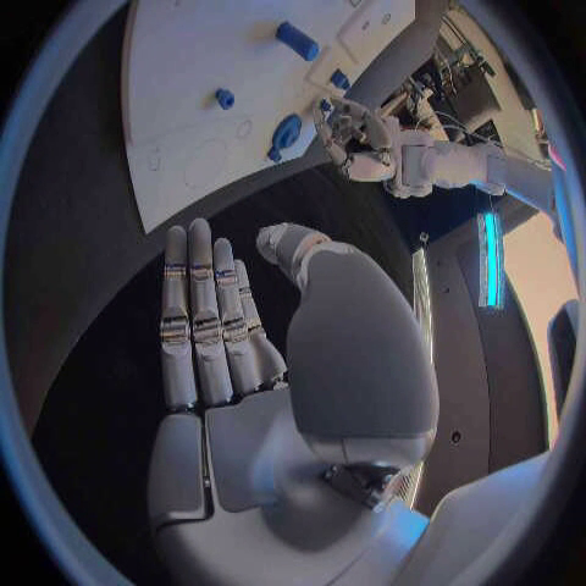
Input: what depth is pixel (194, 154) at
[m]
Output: It's 0.140 m away.
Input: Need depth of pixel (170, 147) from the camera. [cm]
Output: The depth is 10.7 cm.
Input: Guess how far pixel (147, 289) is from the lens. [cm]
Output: 21.1 cm or so.
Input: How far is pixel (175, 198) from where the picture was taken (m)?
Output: It's 0.164 m away.
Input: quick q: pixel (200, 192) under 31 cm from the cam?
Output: Yes
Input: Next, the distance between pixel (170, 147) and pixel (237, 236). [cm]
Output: They're about 24.0 cm apart.
